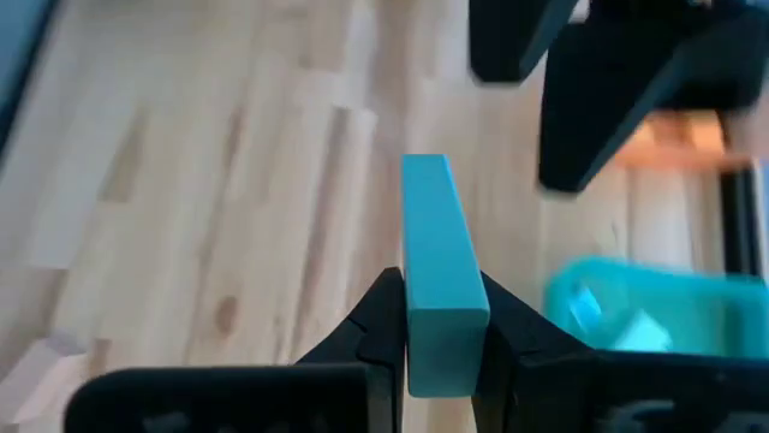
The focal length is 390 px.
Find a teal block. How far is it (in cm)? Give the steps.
Position in the image: (447, 302)
Endpoints: (405, 277), (480, 274)
Span in the image = √((480 − 405)² + (277 − 274)²) = 75 px
Real span ≈ 1.5 cm
Distance = focal length × real span / span in the image = 390 × 1.5 / 75 = 7.8 cm
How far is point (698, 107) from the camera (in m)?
0.13
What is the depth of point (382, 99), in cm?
41.6
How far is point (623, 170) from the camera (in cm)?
40.6
